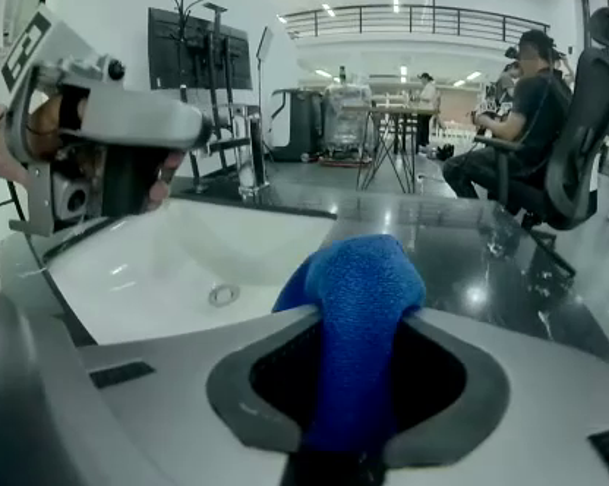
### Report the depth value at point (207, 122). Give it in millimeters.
125 mm

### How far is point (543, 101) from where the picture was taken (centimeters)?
44.0 cm

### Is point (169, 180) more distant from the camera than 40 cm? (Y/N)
N

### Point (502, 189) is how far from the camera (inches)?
26.5 in

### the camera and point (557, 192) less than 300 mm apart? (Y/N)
N

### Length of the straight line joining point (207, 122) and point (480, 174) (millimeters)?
1201 mm

